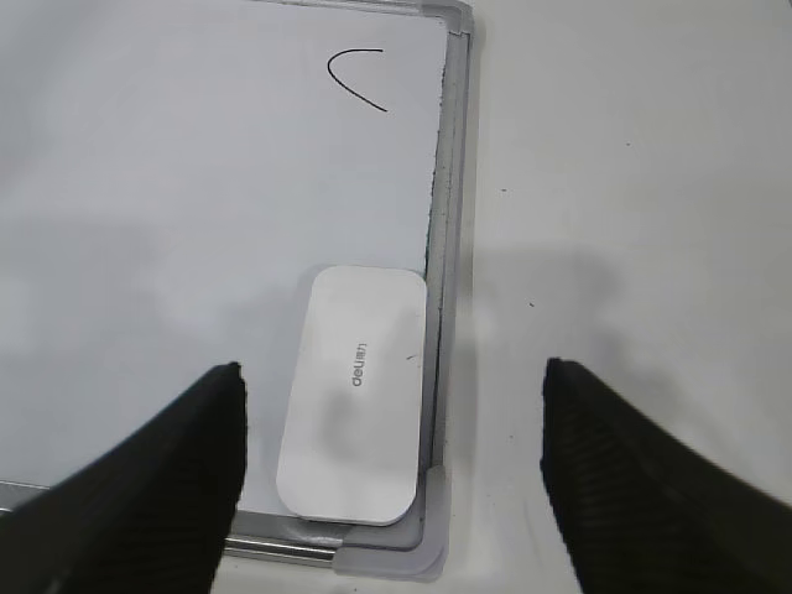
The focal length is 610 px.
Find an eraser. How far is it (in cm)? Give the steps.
Position in the image: (352, 412)
Opposite edges: (291, 388), (423, 401)
Size in pixels = √((423 - 291)² + (401 - 388)²) = 133 px
Real size ≈ 6.1 cm
Depth = focal length · real size / size in pixels = 610 · 6.1 / 133 = 28.0 cm
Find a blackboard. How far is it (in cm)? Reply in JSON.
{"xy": [444, 186], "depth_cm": 40.6}
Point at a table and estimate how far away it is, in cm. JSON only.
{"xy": [644, 186], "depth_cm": 42.0}
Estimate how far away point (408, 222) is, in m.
0.386
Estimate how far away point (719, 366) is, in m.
0.342
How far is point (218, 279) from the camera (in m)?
0.354
